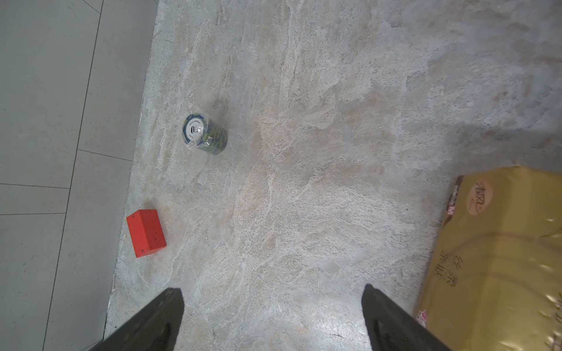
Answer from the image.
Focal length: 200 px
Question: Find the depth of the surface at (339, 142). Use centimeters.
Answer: The depth is 22.5 centimeters.

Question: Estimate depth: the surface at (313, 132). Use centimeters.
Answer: 23.5 centimeters.

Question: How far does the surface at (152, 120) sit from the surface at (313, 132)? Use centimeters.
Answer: Looks like 26.2 centimeters.

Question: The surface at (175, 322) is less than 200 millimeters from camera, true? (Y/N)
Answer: Y.

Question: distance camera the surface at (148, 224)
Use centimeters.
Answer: That's 28.1 centimeters.

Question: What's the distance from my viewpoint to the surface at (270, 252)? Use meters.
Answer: Looks like 0.241 meters.

